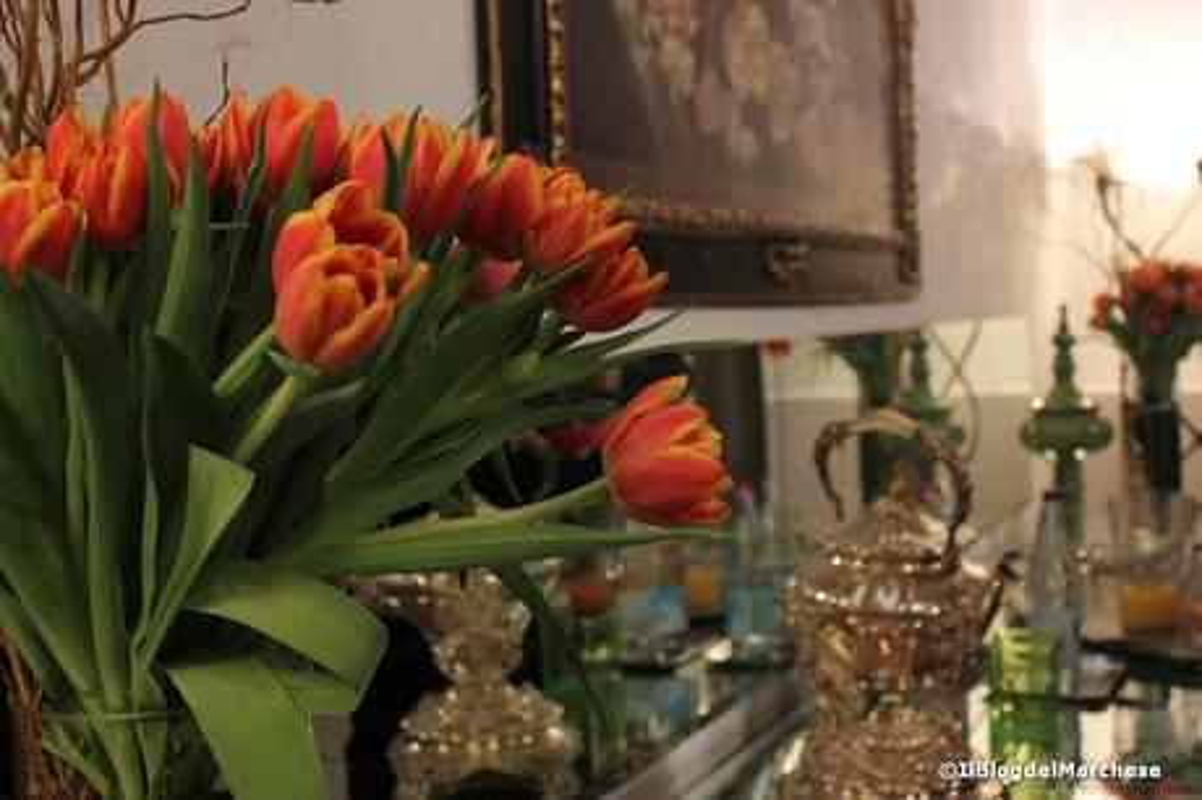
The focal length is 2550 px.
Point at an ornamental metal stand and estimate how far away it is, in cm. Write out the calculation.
Pixel: (1067, 430)
Edge pixels: (1062, 307), (1077, 545)
Size in the image = √((1077 - 1062)² + (545 - 307)²) = 238 px
Actual size ≈ 41.6 cm
Distance from the camera = focal length · actual size / size in the image = 2550 · 41.6 / 238 = 445.7 cm
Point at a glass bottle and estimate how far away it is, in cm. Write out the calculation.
Pixel: (1056, 589)
Edge pixels: (1046, 492), (1067, 691)
Size in the image = √((1067 - 1046)² + (691 - 492)²) = 200 px
Actual size ≈ 26.3 cm
Distance from the camera = focal length · actual size / size in the image = 2550 · 26.3 / 200 = 335.3 cm
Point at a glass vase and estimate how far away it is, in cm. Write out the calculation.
Pixel: (1151, 437)
Edge pixels: (1148, 369), (1161, 521)
Size in the image = √((1161 - 1148)² + (521 - 369)²) = 153 px
Actual size ≈ 26.6 cm
Distance from the camera = focal length · actual size / size in the image = 2550 · 26.6 / 153 = 443.3 cm
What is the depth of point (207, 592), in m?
1.834
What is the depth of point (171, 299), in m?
1.832
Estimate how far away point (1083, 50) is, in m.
5.253
